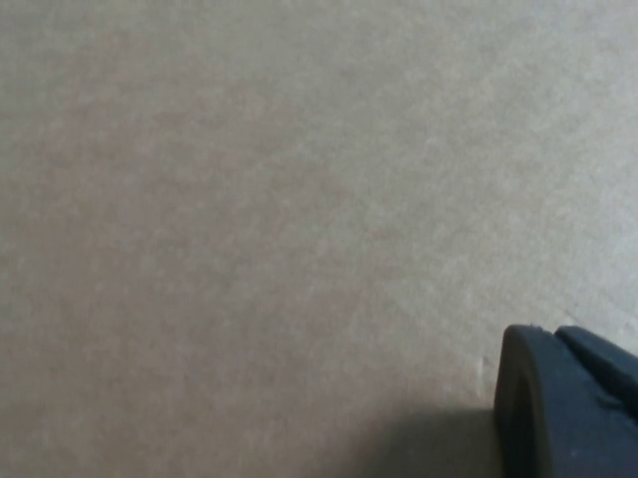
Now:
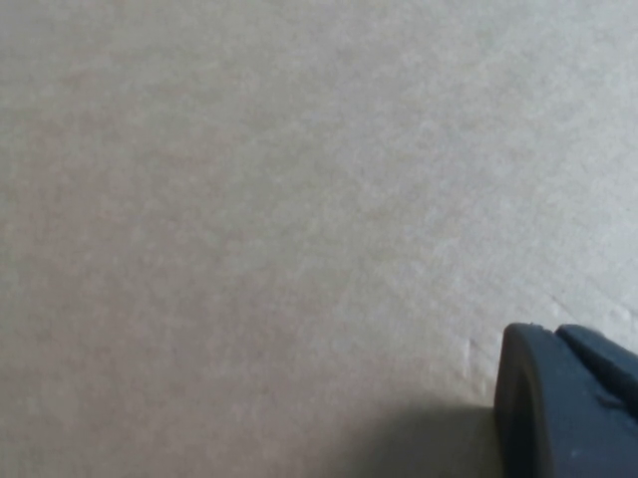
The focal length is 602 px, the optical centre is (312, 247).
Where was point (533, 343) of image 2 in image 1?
on the gripper
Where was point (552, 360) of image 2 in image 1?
on the gripper
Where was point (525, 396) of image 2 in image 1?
on the gripper
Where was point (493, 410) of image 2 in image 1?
on the gripper
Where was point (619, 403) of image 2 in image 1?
on the gripper
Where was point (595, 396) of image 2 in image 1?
on the gripper
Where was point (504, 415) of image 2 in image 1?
on the gripper
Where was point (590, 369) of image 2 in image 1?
on the gripper
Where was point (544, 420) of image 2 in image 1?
on the gripper
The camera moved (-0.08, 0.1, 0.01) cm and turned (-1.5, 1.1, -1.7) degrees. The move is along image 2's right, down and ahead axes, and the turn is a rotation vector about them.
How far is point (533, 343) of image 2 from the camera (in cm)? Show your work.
In image 1: it moves with the camera, so can't triangulate
Depth by eye ≈ 10.6 cm
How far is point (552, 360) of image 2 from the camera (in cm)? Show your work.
In image 1: it moves with the camera, so can't triangulate
Depth by eye ≈ 10.0 cm
